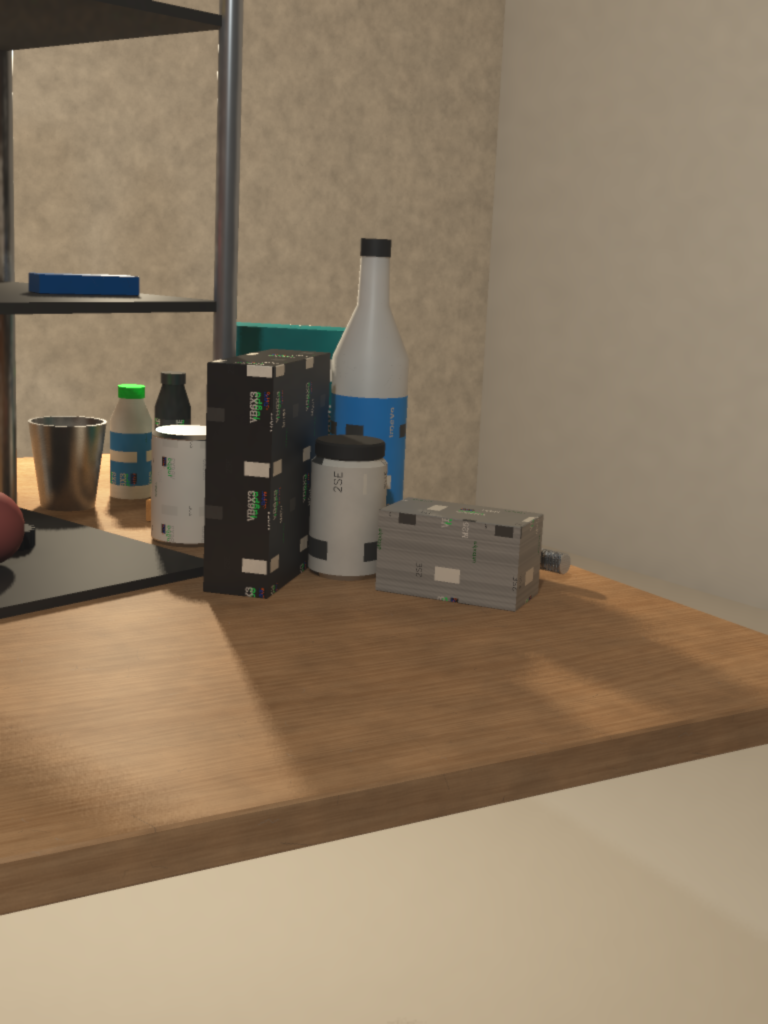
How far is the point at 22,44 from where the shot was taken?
124.9cm

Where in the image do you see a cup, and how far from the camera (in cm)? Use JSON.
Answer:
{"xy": [67, 460], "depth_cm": 139.9}

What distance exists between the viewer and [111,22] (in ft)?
3.58

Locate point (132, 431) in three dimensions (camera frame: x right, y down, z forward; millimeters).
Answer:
(-282, -90, 1480)

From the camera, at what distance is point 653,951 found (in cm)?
213.8

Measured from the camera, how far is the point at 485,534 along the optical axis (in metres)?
1.10

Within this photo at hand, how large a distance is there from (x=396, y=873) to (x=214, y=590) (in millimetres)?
1383

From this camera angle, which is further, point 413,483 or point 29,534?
point 413,483

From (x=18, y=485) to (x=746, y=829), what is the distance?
5.570 ft

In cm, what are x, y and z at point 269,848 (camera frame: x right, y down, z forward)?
(-6.2, 18.2, 71.2)

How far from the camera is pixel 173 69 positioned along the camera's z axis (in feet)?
13.76

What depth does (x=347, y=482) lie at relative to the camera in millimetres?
1156

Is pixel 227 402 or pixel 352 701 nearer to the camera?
pixel 352 701

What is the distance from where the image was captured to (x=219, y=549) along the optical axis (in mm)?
1111

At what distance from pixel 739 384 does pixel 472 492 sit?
4.470 feet

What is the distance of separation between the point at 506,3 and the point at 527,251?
0.93 meters

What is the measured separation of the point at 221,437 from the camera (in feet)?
3.58

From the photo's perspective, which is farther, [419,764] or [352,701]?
[352,701]
